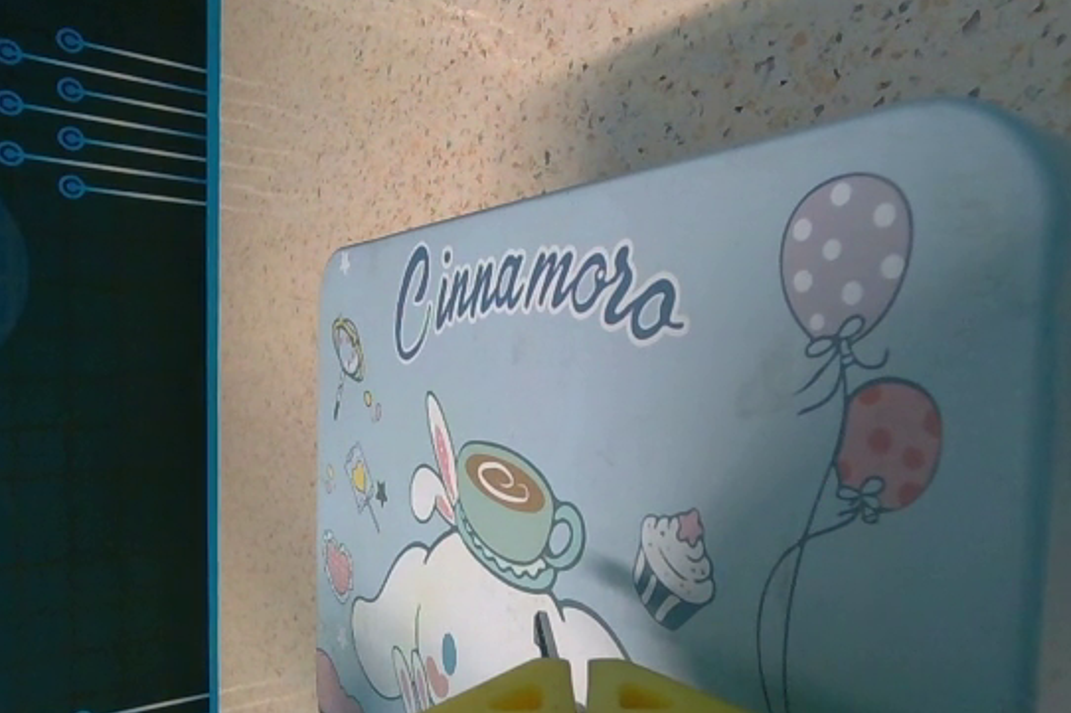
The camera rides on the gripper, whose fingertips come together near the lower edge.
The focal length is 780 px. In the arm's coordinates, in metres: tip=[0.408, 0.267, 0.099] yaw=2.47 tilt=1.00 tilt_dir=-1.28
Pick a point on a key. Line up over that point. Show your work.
Key: pixel (540, 636)
Spot straight below the gripper: (657, 680)
Offset right in the image ≈ -0.025 m
Offset up in the image ≈ 0.001 m
Image right, in the arm's axes = (cos(yaw), sin(yaw)) = (cos(2.47), sin(2.47)) = (-0.783, 0.622)
Image up, in the arm's axes = (-sin(yaw), cos(yaw)) = (-0.622, -0.783)
Move = offset right × image right + offset up × image up = -0.025 × (-0.783, 0.622) + 0.001 × (-0.622, -0.783) = (0.019, -0.016) m
Target = tip + move = (0.408, 0.267) + (0.019, -0.016) = (0.427, 0.251) m
Distance to move = √(0.019² + (-0.016)²) = 0.025 m
Lined up before moving (within 0.02 m)? 0.025 ≥ 0.02, so no
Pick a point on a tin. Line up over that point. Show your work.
Tin: pixel (787, 445)
Spot straight below the gripper: (657, 680)
Offset right in the image ≈ 0.021 m
Offset up in the image ≈ 0.031 m
Image right, in the arm's axes = (cos(yaw), sin(yaw)) = (cos(2.47), sin(2.47)) = (-0.783, 0.622)
Image up, in the arm's axes = (-sin(yaw), cos(yaw)) = (-0.622, -0.783)
Move = offset right × image right + offset up × image up = 0.021 × (-0.783, 0.622) + 0.031 × (-0.622, -0.783) = (-0.036, -0.011) m
Target = tip + move = (0.408, 0.267) + (-0.036, -0.011) = (0.372, 0.256) m
Distance to move = √((-0.036)² + (-0.011)²) = 0.038 m
Lined up before moving (within 0.02 m)? 0.038 ≥ 0.02, so no
